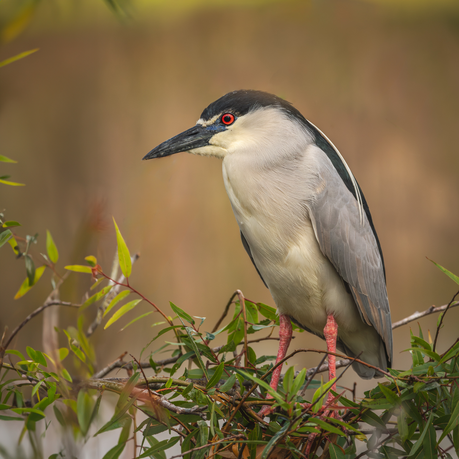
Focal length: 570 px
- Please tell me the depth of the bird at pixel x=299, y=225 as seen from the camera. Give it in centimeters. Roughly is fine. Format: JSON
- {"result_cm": 66}
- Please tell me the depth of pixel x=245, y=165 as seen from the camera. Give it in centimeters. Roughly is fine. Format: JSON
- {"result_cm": 66}
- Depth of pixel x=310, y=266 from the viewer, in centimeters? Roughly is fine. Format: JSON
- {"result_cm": 66}
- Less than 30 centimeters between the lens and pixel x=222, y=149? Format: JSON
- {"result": false}
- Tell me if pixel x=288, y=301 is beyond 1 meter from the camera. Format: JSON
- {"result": false}
